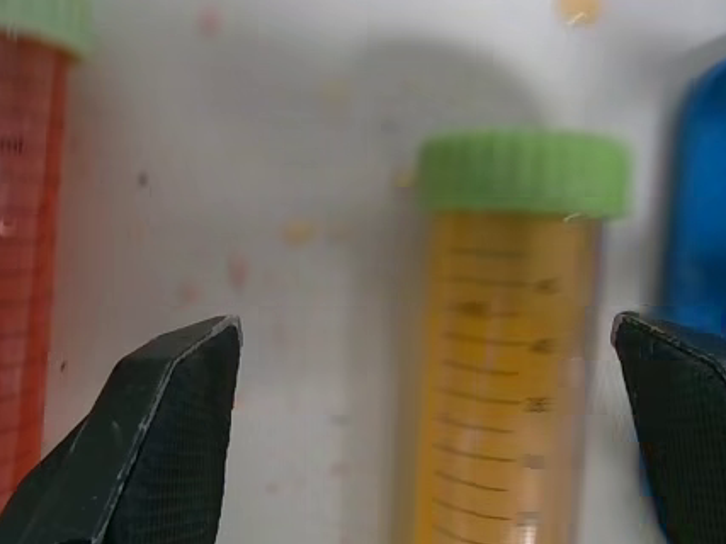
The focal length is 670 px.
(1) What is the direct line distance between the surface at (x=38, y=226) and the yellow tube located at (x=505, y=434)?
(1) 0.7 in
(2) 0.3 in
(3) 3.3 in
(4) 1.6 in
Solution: (3)
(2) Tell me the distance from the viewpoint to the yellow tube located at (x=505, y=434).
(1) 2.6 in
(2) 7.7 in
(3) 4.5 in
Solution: (3)
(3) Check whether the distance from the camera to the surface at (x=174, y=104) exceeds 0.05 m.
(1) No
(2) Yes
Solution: (2)
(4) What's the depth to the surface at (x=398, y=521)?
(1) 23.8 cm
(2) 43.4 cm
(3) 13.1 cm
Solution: (3)
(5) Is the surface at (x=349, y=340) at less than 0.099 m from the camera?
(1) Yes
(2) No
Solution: (2)
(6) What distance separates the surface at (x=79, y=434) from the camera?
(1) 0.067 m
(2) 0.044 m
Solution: (1)
